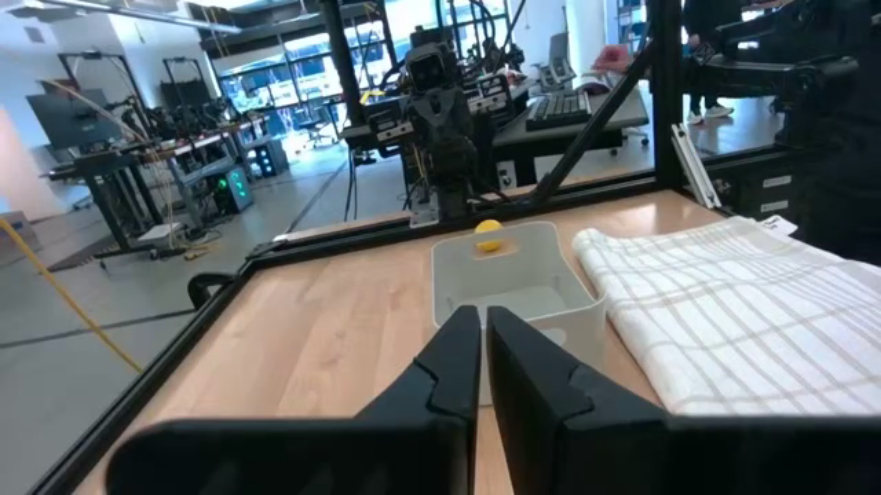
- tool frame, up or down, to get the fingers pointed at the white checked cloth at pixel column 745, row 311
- Down
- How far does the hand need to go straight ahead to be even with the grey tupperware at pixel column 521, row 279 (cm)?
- 37.9 cm
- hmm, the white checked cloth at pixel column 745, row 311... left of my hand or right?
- Right
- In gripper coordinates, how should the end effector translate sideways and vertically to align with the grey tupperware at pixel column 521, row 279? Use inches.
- Right: 3.0 in / down: 6.0 in
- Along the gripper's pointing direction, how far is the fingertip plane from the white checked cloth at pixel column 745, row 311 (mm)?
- 245 mm
